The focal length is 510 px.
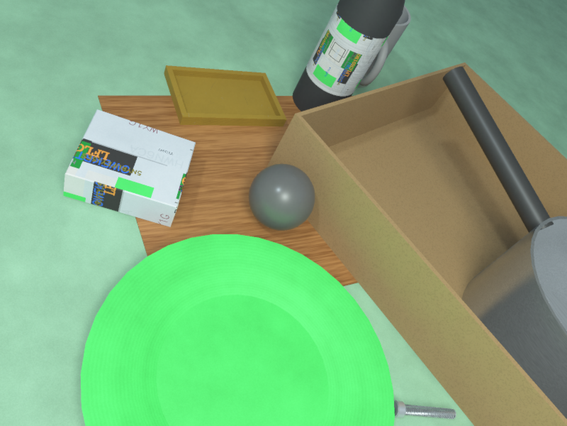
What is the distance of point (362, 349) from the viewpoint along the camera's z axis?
399 millimetres

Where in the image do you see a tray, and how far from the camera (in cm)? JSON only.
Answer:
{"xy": [223, 97], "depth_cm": 53.0}

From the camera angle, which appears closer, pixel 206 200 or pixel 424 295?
pixel 424 295

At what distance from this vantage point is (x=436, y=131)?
0.65 m

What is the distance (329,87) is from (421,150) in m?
0.15

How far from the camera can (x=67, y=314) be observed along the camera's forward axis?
1.133ft

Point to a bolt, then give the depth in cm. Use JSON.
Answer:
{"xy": [422, 411], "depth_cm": 39.3}

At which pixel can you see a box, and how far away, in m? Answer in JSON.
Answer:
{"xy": [129, 168], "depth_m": 0.399}

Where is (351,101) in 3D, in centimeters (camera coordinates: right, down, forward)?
(6.5, -10.7, 48.8)

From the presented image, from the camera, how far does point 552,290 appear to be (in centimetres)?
53.6

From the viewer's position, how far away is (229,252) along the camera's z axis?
40.5 cm

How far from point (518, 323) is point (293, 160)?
232 mm

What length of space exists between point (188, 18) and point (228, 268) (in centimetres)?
34.3

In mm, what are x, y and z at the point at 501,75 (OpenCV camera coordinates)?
(355, -223, 826)

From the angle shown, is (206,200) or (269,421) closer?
(269,421)

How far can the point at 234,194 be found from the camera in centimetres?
46.2

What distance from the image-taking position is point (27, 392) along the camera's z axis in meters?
0.31

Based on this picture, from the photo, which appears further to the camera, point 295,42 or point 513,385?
point 295,42

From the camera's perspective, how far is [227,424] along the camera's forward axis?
1.105 feet

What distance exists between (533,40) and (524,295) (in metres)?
0.75

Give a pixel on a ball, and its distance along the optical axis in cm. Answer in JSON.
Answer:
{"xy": [281, 197], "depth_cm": 41.2}
